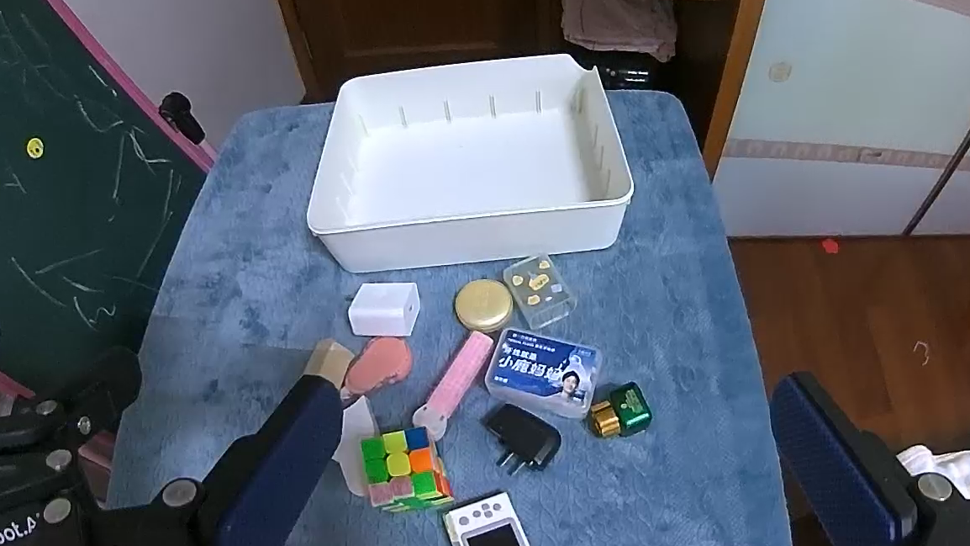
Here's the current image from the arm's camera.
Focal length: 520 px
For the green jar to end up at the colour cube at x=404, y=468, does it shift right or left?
Left.
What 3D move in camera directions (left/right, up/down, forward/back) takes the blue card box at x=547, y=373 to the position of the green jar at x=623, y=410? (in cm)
Right 6.0 cm, then down 2.6 cm, then back 2.3 cm.
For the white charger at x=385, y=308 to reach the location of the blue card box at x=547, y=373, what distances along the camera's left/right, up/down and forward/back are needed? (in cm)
Right 14.5 cm, then down 4.7 cm, then back 2.7 cm.
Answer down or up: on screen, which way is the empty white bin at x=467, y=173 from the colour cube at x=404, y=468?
Up.
